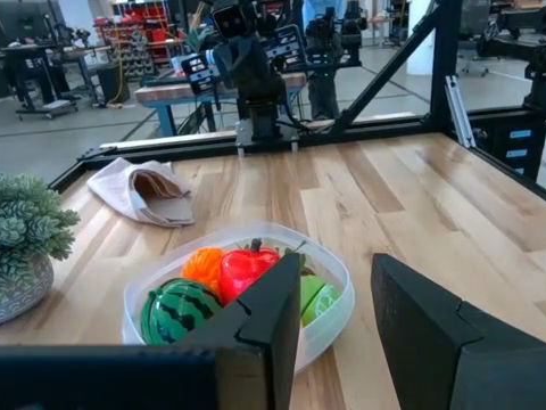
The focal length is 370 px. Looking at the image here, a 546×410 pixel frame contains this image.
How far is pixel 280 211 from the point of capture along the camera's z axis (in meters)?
0.505

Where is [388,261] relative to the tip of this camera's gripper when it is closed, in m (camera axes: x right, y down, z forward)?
(0.011, -0.005, -0.010)

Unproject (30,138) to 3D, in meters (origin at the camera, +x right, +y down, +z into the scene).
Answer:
(-2.649, -0.728, 4.292)

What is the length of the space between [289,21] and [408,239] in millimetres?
391

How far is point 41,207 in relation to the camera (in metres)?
0.359

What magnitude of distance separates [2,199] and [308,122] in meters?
0.552

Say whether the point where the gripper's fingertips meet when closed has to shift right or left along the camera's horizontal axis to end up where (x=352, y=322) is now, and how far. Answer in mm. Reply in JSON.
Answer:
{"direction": "right", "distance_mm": 47}

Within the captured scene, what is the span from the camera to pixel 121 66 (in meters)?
5.427

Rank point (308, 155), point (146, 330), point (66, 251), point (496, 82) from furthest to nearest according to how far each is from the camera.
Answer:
point (496, 82), point (308, 155), point (66, 251), point (146, 330)

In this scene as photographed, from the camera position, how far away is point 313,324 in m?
0.248

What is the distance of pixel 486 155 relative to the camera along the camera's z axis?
595 mm

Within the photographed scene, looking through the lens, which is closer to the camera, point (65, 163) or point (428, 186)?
point (428, 186)

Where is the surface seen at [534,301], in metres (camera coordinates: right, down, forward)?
(0.229, 0.085, 0.299)

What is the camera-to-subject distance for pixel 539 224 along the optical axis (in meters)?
0.397

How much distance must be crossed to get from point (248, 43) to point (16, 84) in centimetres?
582.1

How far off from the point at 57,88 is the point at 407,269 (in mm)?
6328

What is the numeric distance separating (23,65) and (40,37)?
0.454 m

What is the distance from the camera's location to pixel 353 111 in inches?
28.29

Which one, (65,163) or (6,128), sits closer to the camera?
(65,163)

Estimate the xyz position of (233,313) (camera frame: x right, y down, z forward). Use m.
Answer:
(-0.007, 0.020, 0.070)

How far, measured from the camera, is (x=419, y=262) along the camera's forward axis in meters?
0.369

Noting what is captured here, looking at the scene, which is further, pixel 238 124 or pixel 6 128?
pixel 6 128

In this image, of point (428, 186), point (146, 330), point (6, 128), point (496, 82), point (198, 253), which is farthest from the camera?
point (6, 128)

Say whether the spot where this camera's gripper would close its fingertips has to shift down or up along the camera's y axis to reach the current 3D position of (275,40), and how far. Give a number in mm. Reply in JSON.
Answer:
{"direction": "up", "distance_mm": 265}

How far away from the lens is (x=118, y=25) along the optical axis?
5.481m

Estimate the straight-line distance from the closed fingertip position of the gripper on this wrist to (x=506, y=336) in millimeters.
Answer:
54

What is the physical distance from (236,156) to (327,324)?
20.56 inches
